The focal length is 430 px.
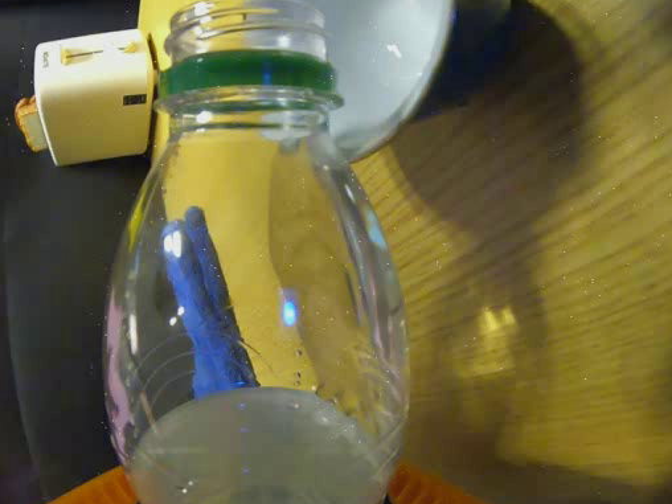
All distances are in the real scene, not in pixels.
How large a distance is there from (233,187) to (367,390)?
0.047m

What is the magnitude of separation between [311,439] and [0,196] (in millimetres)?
613

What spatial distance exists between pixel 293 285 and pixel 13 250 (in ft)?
1.770

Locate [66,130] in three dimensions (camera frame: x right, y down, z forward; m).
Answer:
(-0.347, -0.190, 0.456)

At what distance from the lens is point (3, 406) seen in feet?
1.073

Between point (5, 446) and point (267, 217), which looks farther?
point (5, 446)

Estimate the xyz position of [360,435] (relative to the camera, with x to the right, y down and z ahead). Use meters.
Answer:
(0.006, 0.039, 0.073)

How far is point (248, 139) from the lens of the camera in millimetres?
70

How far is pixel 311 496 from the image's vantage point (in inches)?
2.67

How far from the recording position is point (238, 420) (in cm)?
6.6

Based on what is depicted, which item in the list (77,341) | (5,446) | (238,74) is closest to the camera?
(238,74)

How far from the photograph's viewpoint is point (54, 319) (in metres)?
0.417

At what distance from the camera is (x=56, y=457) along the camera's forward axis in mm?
333

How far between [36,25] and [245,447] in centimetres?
72.8

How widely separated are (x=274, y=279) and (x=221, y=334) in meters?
0.013

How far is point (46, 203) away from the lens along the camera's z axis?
49.0 cm

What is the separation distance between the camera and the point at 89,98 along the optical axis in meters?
0.423

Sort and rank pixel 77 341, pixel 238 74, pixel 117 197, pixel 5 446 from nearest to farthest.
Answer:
1. pixel 238 74
2. pixel 5 446
3. pixel 77 341
4. pixel 117 197

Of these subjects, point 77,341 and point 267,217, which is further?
point 77,341

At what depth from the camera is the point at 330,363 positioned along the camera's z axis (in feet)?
0.227

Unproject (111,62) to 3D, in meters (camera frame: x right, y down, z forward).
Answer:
(-0.261, -0.270, 0.417)

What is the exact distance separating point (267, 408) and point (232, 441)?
1.0 centimetres
